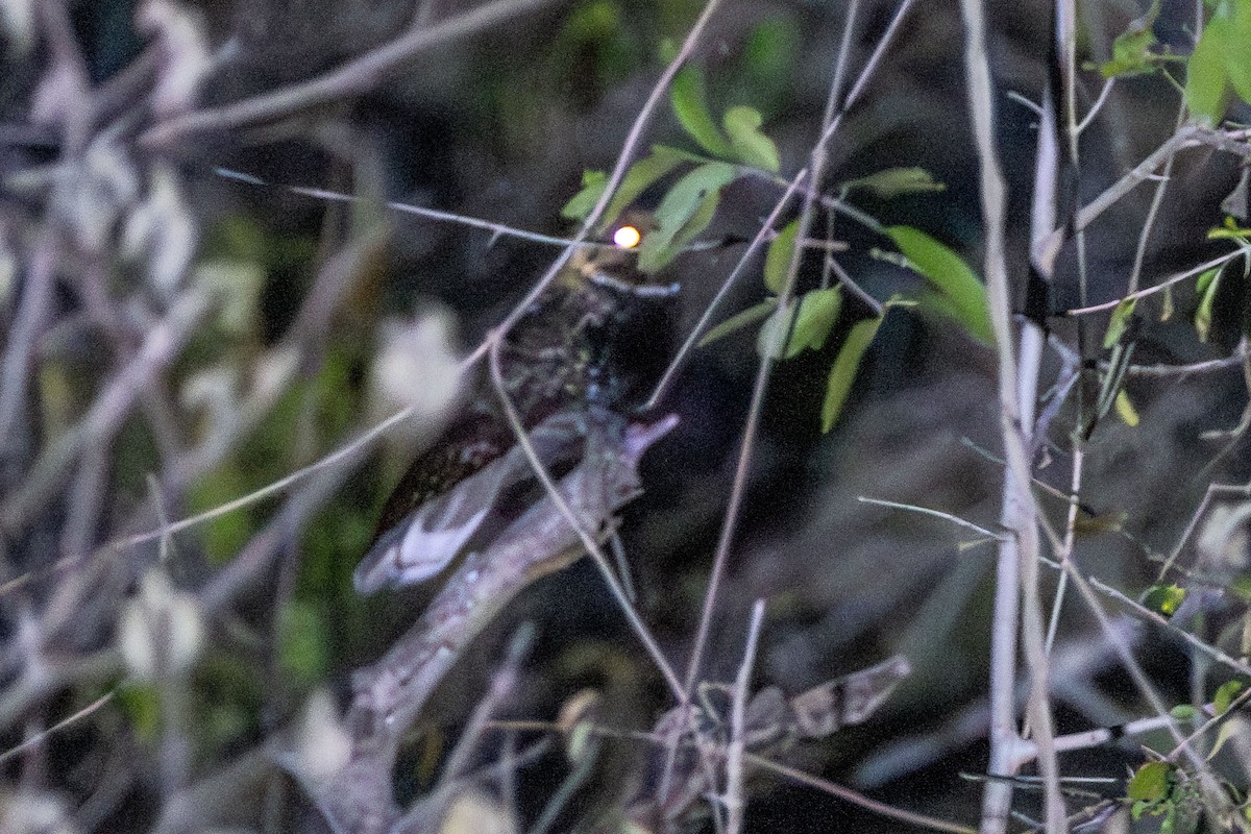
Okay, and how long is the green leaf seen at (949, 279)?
64 millimeters end to end.
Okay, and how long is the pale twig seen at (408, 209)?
177 millimeters end to end.
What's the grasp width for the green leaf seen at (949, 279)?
Just about 17 millimeters.
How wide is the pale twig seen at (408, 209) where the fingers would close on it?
I'd put it at 4 millimeters.
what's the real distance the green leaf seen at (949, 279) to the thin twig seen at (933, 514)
The distance is about 120 millimeters.
